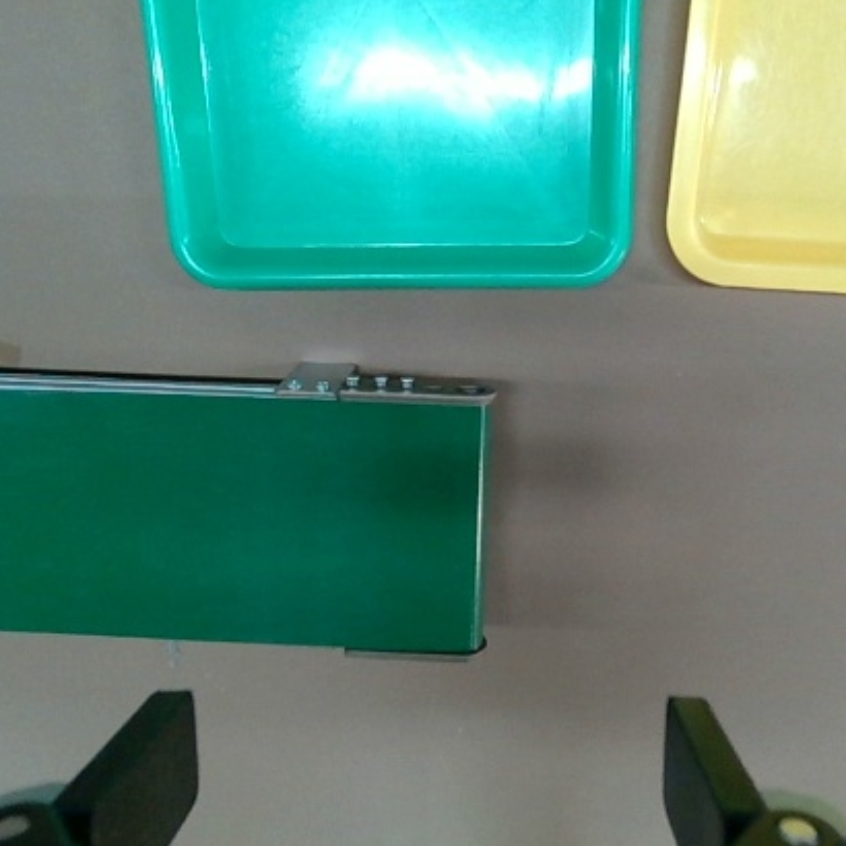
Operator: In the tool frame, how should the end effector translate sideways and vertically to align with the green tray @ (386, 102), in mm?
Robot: 43 mm to the left / 204 mm up
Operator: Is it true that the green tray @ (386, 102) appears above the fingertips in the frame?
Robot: yes
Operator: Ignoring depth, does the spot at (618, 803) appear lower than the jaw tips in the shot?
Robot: yes
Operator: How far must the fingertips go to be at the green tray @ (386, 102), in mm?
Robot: 361 mm
